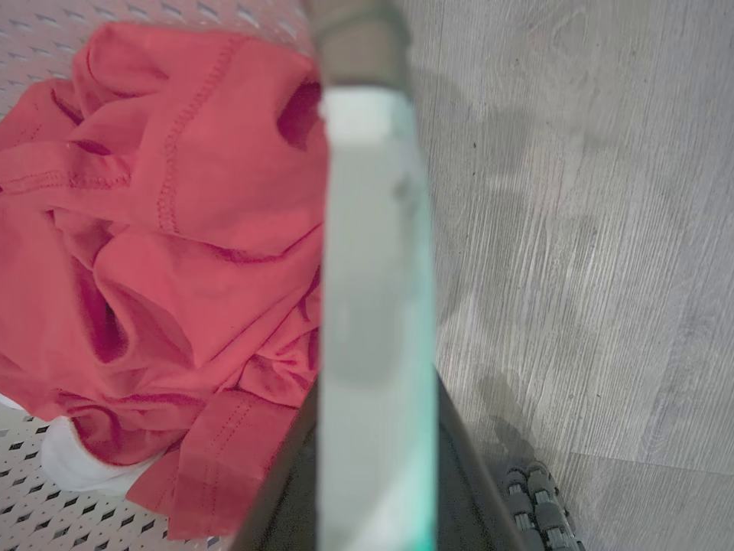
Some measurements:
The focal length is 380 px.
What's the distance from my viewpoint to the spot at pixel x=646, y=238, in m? 0.360 m
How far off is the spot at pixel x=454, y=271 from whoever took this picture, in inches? 15.8 in
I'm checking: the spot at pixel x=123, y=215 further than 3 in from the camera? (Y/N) Y
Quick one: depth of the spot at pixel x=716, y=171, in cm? 34.4 cm
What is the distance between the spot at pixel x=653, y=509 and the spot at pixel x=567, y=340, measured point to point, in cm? 19.6 cm
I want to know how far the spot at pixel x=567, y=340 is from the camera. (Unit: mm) 366 mm
